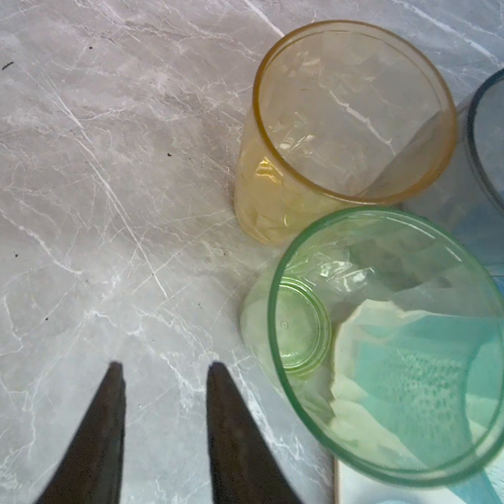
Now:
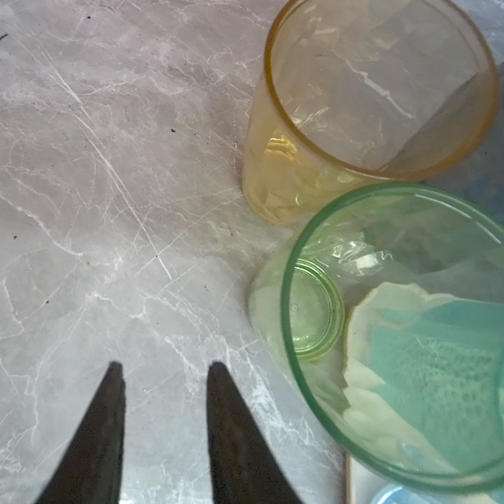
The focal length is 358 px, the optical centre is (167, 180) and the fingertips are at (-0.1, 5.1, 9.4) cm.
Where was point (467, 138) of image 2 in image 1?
[431, 168]
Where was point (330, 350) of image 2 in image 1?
[318, 366]
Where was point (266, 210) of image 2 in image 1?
[256, 231]
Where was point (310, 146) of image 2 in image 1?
[292, 173]
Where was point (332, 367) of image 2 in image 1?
[320, 382]
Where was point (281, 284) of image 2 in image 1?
[267, 300]
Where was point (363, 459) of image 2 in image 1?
[348, 460]
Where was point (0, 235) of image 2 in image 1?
[2, 254]
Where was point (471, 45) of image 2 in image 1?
[434, 86]
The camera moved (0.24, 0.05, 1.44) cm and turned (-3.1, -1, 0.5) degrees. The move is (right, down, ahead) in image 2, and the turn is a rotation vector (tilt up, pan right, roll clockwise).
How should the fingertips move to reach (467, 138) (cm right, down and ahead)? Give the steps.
Match in image 1: (431, 168)
Lens distortion: small
With the camera's turn undone = (431, 168) rotated by (3.1, 1, -0.5) degrees = (442, 146)
Parallax in x = 442 − 467 = -25 px
Pixels from centre = 442 − 167 = 275 px
Depth = (focal length × move right − pixels from centre × move ahead) ÷ parallax = (358 × 0.24 − 275 × 1.44) ÷ (-25) = (85.92 − 396) ÷ (-25) = -310.08 ÷ (-25) = 12.4 cm
Right of the camera ≈ 10.5 cm
Down from the camera ≈ -1.3 cm
From the fingertips = (right, down, depth) − fingertips = (10.5, -1.3, 12.4) − (-0.1, 5.1, 9.4) = (10.6, -6.4, 3.0) cm
Would the fingertips close on that exact spot? no
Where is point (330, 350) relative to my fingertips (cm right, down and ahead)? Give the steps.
Match in image 1: (318, 366)
Lens distortion: small
With the camera's turn undone = (318, 366) rotated by (3.1, 1, -0.5) degrees = (323, 342)
Parallax in y = 342 − 350 = -8 px, too small to triangulate
Depth by eye ≈ 22.8 cm
Right of the camera ≈ 10.5 cm
Down from the camera ≈ 10.2 cm
From the fingertips = (right, down, depth) − fingertips = (10.5, 10.2, 22.8) − (-0.1, 5.1, 9.4) = (10.6, 5.1, 13.4) cm
Would the fingertips close on that exact spot? no
